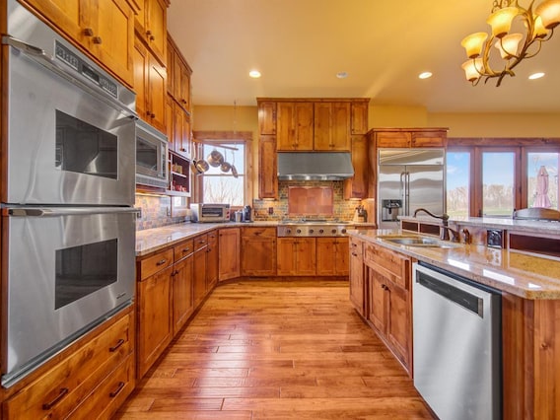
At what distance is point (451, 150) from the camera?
5.15 m

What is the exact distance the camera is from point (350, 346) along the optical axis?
2201 millimetres

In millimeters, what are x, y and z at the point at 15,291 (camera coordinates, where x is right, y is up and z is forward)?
(-838, -257, 840)

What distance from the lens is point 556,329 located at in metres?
0.90

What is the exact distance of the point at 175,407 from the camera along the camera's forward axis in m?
1.57

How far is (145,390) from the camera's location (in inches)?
67.1

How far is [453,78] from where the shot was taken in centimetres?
370

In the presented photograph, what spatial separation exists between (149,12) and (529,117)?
21.7ft

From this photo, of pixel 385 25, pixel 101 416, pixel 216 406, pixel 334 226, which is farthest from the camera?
pixel 334 226

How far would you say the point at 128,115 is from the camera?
4.77ft

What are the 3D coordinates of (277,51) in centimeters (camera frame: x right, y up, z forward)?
(-3, 184, 307)

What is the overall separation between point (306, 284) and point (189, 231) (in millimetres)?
1968

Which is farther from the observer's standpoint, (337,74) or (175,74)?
(337,74)

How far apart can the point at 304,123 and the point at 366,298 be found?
2937 millimetres

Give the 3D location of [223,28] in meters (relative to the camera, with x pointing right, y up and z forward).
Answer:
(-0.57, 1.84, 2.68)

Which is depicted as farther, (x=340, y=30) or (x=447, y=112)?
(x=447, y=112)

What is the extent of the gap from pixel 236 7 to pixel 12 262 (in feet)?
8.40

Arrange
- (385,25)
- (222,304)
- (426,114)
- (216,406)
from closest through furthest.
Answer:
(216,406)
(385,25)
(222,304)
(426,114)

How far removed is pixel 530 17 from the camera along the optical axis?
6.24ft

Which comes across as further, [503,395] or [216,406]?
[216,406]

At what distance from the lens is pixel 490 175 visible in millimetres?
5149

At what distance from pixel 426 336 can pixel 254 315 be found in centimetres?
180

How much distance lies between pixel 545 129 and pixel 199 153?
6.60 metres
